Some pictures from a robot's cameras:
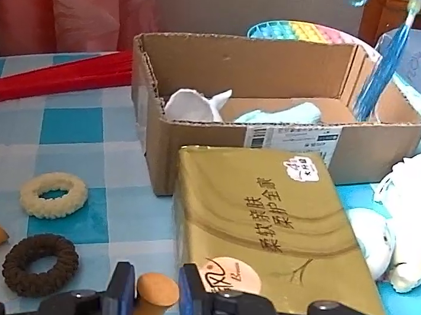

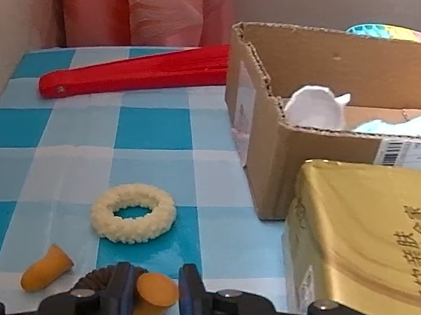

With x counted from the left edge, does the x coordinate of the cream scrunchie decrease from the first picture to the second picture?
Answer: No
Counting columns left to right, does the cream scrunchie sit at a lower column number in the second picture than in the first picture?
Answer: No
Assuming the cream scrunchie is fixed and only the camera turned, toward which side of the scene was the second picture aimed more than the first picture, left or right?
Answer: Left
